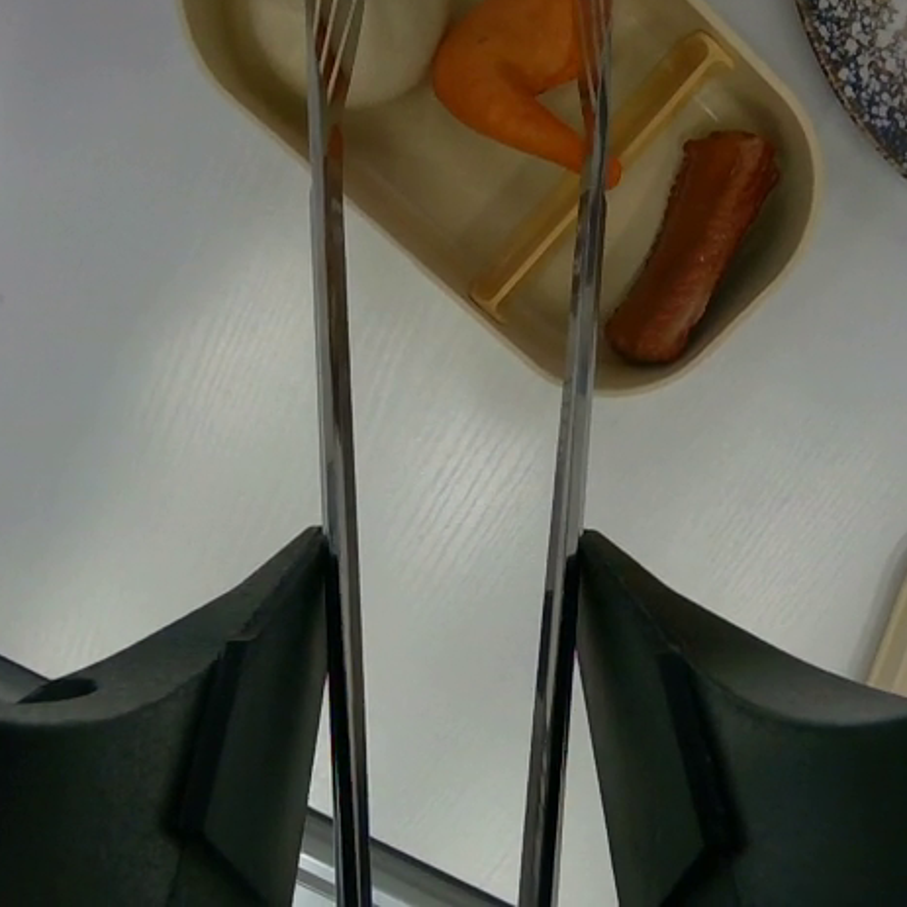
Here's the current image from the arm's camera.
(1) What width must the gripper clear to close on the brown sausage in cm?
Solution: About 2.5 centimeters.
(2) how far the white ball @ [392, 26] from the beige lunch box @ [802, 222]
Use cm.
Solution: About 12.6 centimeters.
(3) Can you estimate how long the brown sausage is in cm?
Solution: About 7.2 centimeters.
